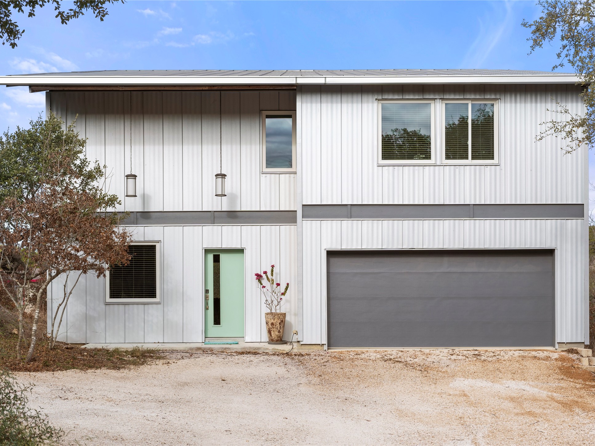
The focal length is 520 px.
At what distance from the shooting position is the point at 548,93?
10.9m

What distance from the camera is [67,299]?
1005cm

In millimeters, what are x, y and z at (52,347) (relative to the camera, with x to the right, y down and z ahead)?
(-4618, 2343, 9763)

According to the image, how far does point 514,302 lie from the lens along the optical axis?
1086cm

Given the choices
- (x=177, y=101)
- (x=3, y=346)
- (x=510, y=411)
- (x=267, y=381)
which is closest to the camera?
(x=510, y=411)

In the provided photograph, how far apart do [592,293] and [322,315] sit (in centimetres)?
759

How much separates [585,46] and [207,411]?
8.62m

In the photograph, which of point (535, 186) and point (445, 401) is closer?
point (445, 401)

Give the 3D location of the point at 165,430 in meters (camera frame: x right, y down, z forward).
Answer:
(-1.42, 2.23, 5.56)

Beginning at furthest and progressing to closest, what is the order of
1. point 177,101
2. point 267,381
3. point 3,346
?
point 177,101 → point 3,346 → point 267,381

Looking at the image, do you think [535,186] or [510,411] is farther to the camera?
[535,186]

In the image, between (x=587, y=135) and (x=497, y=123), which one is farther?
(x=497, y=123)

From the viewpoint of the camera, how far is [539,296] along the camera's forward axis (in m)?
10.8

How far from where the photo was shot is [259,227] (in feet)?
37.7

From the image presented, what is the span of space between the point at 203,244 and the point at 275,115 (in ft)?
11.0

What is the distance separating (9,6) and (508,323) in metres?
10.5

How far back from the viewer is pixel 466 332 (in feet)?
35.6

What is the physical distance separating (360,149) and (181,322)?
538 cm

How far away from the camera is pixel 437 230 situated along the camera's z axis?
35.3 ft

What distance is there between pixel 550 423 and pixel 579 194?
6.23 m

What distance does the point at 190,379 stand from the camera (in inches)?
322

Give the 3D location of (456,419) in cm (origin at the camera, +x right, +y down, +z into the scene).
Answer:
(193, 238, 625)

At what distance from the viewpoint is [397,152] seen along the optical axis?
1081 cm
